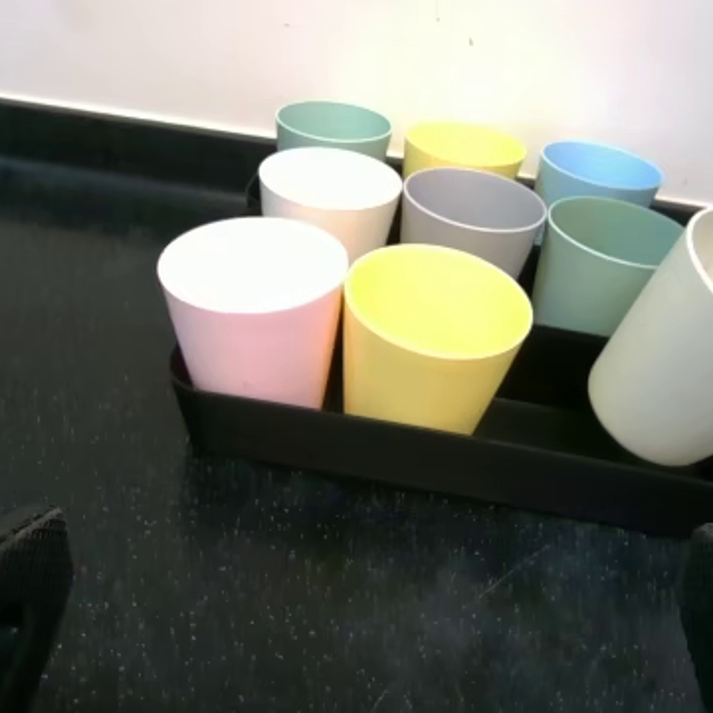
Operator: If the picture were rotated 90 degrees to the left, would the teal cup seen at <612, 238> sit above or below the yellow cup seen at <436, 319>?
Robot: above
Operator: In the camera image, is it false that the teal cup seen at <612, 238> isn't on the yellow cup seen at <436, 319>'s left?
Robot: no
